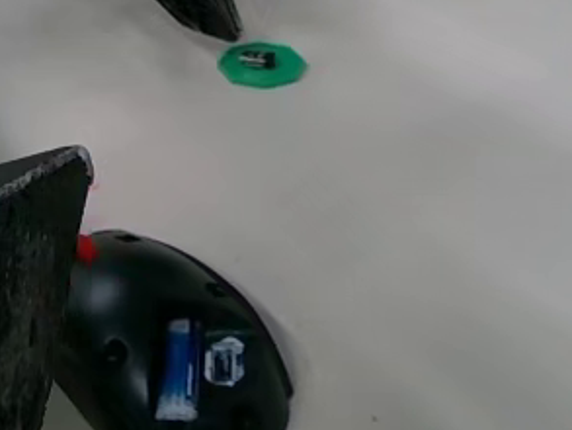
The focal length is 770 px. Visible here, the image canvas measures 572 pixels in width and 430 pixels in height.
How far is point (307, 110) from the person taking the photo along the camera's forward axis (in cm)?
37.8

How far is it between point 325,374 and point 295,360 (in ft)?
0.04

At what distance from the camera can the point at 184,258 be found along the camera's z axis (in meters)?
0.26

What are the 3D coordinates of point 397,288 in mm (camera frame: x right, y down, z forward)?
(40, 26, 284)

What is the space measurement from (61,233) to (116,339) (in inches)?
5.63

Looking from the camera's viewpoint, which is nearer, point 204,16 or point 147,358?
point 147,358

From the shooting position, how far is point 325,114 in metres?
0.38

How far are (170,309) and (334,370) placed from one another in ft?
0.19

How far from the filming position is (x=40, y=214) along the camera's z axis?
0.08m

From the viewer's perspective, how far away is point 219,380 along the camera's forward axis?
226mm

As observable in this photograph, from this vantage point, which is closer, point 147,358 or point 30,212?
point 30,212

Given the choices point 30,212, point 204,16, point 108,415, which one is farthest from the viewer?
point 204,16

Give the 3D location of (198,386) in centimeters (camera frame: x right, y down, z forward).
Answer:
(-2.6, 4.8, 22.3)

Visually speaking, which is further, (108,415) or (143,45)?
(143,45)

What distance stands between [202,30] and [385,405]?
0.24 metres

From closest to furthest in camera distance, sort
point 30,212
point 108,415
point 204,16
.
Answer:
1. point 30,212
2. point 108,415
3. point 204,16

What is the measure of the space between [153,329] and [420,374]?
0.292ft

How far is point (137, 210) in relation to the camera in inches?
12.30

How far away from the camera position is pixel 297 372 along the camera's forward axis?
25.5 cm

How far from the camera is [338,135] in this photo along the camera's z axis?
36.1cm

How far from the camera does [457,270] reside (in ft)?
0.96

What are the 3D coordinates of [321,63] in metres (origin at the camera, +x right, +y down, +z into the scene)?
(0.019, -0.085, 0.417)
